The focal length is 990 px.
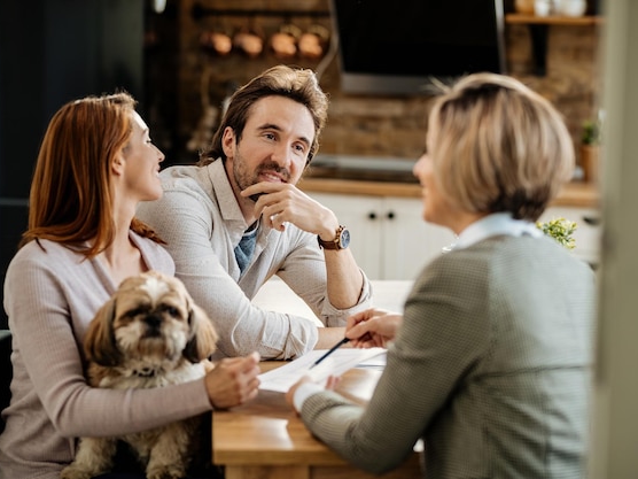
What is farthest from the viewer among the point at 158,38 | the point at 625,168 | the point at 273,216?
the point at 158,38

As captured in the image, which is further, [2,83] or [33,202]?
[2,83]

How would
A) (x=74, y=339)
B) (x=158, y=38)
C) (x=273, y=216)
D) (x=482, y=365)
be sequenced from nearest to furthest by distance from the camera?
1. (x=482, y=365)
2. (x=74, y=339)
3. (x=273, y=216)
4. (x=158, y=38)

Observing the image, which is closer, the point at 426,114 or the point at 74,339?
the point at 74,339

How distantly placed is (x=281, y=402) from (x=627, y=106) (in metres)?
0.96

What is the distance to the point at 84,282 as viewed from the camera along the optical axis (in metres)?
1.71

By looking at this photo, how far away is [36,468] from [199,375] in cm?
34

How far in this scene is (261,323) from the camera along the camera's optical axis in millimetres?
2004

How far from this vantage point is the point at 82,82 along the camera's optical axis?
4276 millimetres

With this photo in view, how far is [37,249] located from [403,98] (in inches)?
145

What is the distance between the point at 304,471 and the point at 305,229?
79 cm

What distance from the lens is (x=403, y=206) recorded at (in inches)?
179

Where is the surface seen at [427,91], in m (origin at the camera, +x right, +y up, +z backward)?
(0.55, 0.76, -5.07)

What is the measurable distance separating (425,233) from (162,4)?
165 cm

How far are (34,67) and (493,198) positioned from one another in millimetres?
3150

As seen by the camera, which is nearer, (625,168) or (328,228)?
(625,168)

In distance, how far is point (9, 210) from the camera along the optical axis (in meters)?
4.22

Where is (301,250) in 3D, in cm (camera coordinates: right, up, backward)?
(-4, -3, -248)

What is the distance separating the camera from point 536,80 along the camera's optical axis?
5016 millimetres

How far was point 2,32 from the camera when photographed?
13.5 ft

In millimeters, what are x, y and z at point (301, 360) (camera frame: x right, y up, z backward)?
(-36, -242, -1997)

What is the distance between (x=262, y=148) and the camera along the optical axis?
7.72 feet

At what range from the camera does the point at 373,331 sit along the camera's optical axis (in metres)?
2.00
